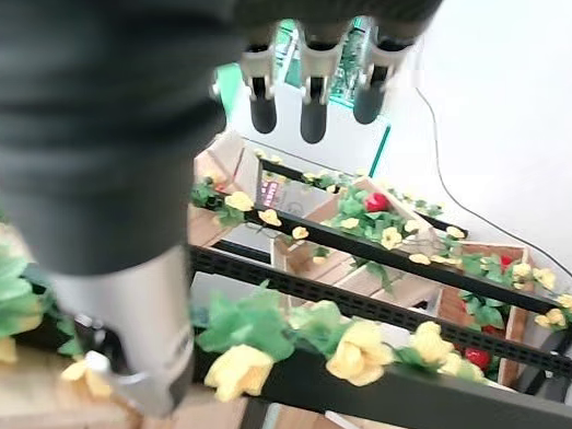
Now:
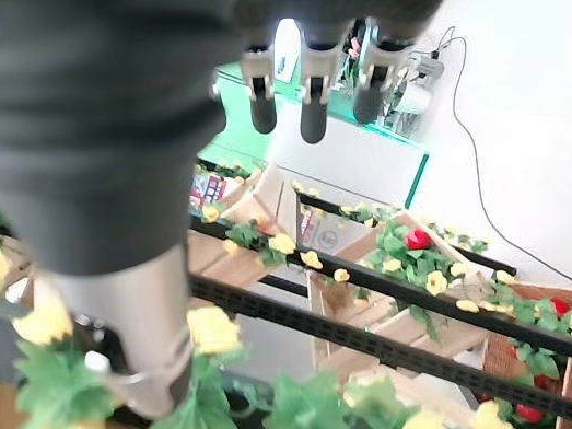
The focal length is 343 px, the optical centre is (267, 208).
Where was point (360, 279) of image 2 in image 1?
[318, 236]
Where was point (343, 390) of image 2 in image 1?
[287, 315]
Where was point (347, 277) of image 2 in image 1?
[305, 234]
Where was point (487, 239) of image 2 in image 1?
[442, 203]
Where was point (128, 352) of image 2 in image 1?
on the gripper
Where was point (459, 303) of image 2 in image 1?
[412, 257]
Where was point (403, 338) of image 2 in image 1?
[359, 292]
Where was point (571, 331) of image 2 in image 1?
[514, 282]
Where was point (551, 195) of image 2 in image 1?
[501, 160]
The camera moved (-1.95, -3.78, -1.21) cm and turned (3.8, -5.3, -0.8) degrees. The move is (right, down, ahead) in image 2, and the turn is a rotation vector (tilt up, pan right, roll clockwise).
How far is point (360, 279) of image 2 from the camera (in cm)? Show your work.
Match in image 1: (318, 236)
Lens distortion: small
Corrected for the turn = (318, 236) rotated by (-3.8, 5.3, 0.8) degrees = (351, 261)
Shift in y = 261 - 279 = -18 px
Pixels from centre = 261 - 208 = 53 px
Depth = (focal length * move down - pixels from centre * move ahead) / shift = (343 * (-3.78) - 53 * (-1.21)) / (-18) = (-1296.54 - (-64.13)) / (-18) = -1232.41 / (-18) = 68.5 cm
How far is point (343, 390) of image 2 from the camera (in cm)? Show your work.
Match in image 1: (287, 315)
Lens distortion: small
Corrected for the turn = (287, 315) rotated by (-3.8, 5.3, 0.8) degrees = (318, 342)
Shift in y = 342 - 390 = -48 px
Pixels from centre = 342 - 208 = 134 px
Depth = (focal length * move down - pixels from centre * move ahead) / shift = (343 * (-3.78) - 134 * (-1.21)) / (-48) = (-1296.54 - (-162.14)) / (-48) = -1134.4 / (-48) = 23.6 cm
